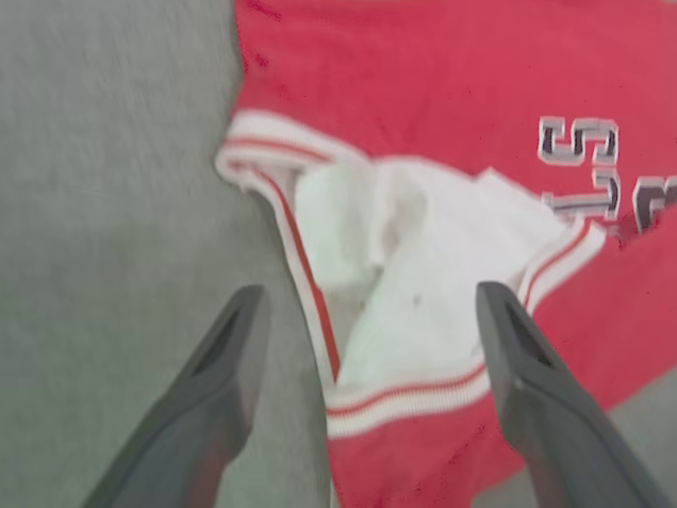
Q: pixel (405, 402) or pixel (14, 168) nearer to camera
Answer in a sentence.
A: Looking at pixel (405, 402) and pixel (14, 168), what sits nearer the lens is pixel (14, 168).
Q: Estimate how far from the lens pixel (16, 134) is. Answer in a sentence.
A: The camera's distance to pixel (16, 134) comes out to 16.3 cm.
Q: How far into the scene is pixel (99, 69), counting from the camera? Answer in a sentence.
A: In this image, the depth of pixel (99, 69) is roughly 17.6 cm.
